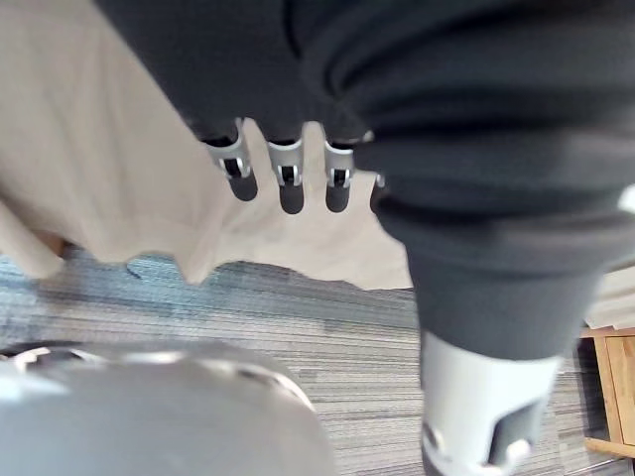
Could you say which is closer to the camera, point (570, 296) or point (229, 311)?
point (570, 296)

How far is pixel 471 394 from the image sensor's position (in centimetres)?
6.5

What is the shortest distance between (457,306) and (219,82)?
0.083 m

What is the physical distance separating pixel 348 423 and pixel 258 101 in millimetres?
825

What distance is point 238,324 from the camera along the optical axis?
0.686 metres

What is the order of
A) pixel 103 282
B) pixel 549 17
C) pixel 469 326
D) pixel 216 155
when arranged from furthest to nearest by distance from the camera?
pixel 103 282 → pixel 216 155 → pixel 469 326 → pixel 549 17

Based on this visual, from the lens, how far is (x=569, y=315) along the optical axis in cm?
5.6

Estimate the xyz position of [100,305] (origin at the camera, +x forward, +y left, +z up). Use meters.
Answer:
(0.599, 0.450, -0.116)

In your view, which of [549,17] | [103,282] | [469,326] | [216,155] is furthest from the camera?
[103,282]

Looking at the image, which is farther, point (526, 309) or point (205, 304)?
point (205, 304)

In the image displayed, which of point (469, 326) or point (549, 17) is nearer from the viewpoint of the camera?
point (549, 17)

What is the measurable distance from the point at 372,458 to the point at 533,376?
87.5 centimetres

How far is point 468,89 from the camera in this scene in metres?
0.046

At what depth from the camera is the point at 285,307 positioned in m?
0.729

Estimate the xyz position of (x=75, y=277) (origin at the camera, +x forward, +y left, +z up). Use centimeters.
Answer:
(58.9, 49.1, -5.7)

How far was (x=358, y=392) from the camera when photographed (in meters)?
0.775

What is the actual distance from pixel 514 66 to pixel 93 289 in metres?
0.749

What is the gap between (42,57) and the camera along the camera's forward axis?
139 mm

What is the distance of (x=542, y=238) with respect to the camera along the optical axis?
0.160 feet

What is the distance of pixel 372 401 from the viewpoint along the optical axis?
787 millimetres

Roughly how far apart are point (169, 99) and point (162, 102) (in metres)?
0.093

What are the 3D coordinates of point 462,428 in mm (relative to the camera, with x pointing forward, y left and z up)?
(69, -31, -42)
